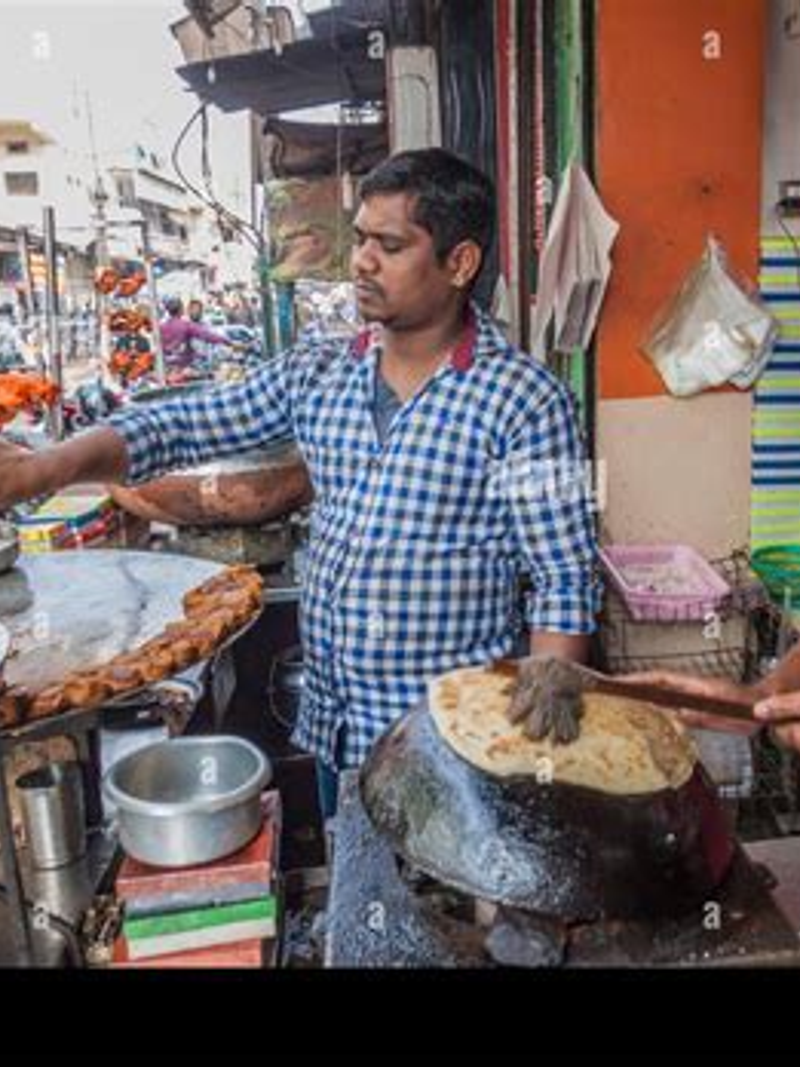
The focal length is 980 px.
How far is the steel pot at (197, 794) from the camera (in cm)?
190.3
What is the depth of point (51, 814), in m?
2.145
